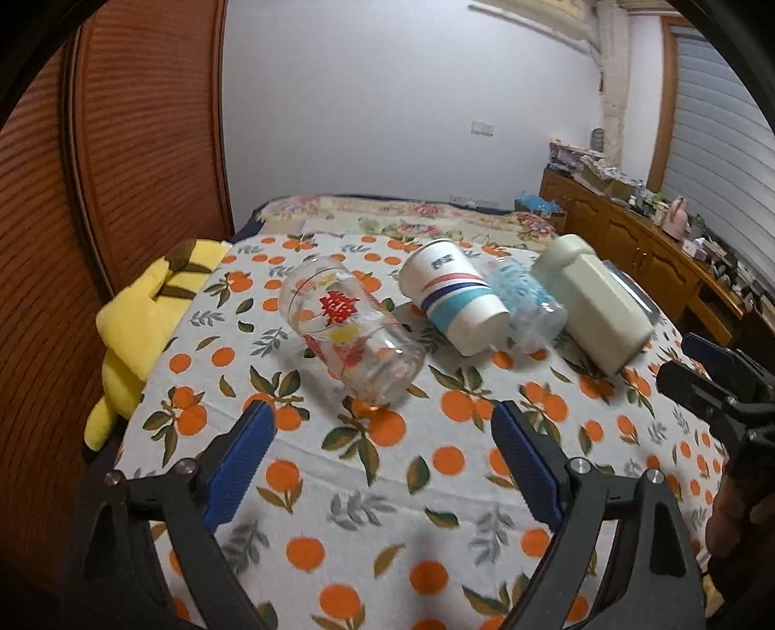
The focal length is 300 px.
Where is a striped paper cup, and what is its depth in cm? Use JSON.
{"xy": [451, 301], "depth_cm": 22.4}
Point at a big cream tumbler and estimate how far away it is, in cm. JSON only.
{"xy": [596, 306], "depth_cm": 22.0}
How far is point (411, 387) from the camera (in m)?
0.214
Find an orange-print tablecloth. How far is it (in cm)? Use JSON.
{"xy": [368, 490], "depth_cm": 15.3}
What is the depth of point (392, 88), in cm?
153.4
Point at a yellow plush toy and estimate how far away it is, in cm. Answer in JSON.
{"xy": [141, 330], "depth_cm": 32.3}
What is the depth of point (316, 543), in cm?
12.5
